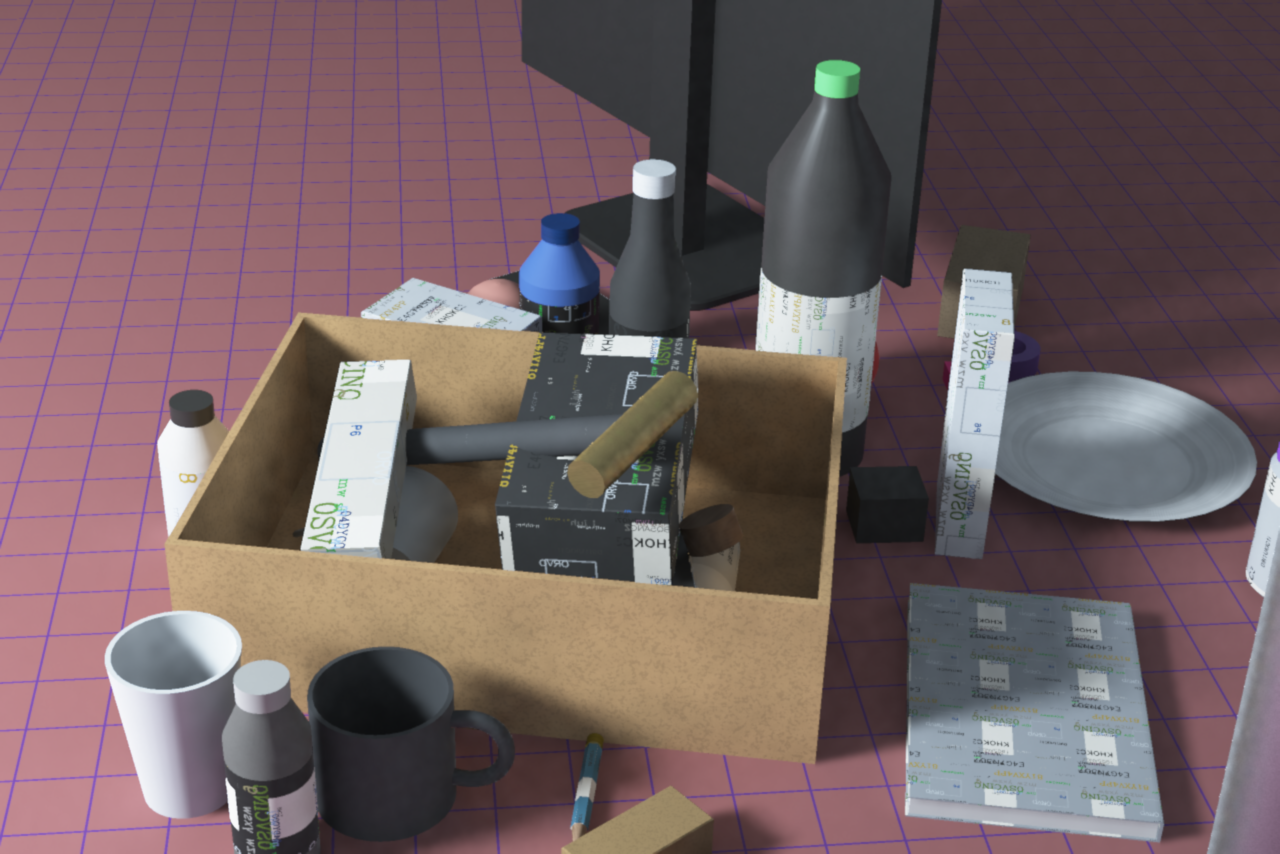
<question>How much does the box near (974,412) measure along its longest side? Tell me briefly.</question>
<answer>Best guess, 0.20 metres.</answer>
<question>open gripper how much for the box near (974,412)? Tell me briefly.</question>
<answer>Something like 0.04 metres.</answer>
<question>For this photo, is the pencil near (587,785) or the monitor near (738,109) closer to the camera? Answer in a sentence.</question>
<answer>The pencil is closer to the camera.</answer>
